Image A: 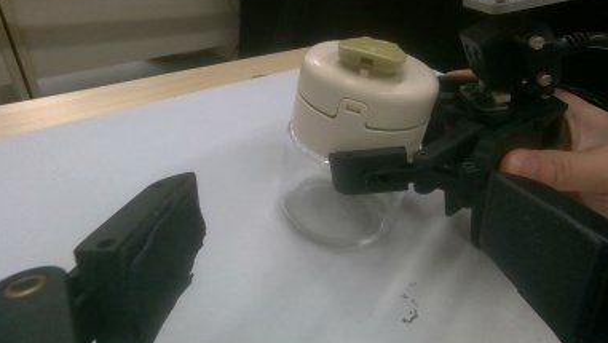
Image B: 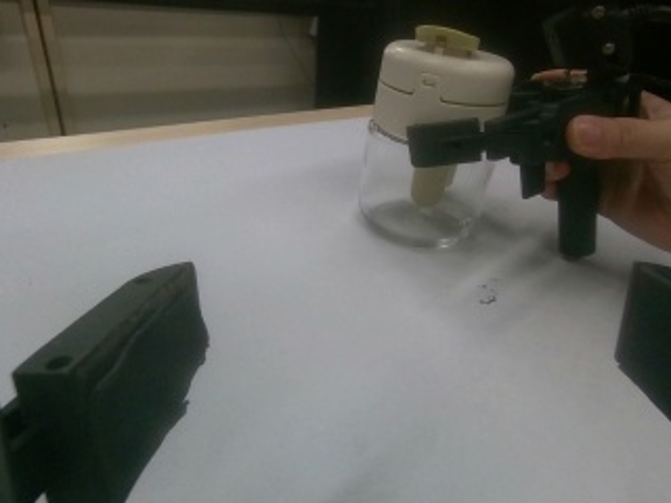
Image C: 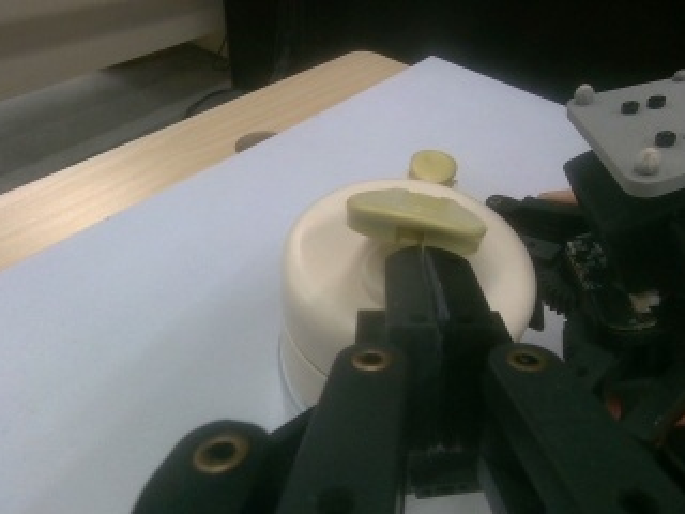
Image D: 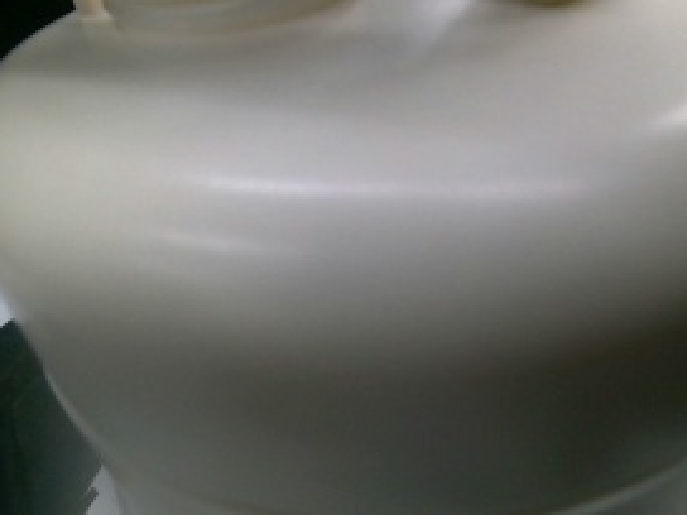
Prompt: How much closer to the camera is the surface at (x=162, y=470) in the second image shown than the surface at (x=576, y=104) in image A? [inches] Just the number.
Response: 1.6

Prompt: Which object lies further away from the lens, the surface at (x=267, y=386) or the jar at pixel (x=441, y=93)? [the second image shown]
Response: jar at pixel (x=441, y=93)

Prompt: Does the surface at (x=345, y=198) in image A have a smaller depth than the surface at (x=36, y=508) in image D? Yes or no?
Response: No.

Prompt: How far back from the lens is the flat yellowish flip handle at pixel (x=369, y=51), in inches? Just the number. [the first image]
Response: 6.4

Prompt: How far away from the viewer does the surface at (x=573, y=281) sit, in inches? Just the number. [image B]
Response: 10.9

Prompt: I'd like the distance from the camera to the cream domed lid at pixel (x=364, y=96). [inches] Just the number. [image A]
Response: 6.5

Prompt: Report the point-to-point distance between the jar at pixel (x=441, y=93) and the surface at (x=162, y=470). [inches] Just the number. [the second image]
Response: 8.3

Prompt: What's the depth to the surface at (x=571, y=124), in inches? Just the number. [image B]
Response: 8.6

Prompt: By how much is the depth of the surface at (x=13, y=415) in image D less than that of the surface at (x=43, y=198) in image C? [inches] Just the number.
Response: 11.6

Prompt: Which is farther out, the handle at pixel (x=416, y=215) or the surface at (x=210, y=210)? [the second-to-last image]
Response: surface at (x=210, y=210)

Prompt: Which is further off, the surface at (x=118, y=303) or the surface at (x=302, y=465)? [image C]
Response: surface at (x=118, y=303)

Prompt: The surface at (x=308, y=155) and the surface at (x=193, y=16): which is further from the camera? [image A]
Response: surface at (x=193, y=16)

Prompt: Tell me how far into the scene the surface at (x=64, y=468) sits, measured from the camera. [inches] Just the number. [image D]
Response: 2.9

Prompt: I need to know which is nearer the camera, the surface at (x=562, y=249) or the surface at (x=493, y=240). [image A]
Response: surface at (x=562, y=249)

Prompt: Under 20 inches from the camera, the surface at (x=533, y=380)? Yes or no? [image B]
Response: Yes.

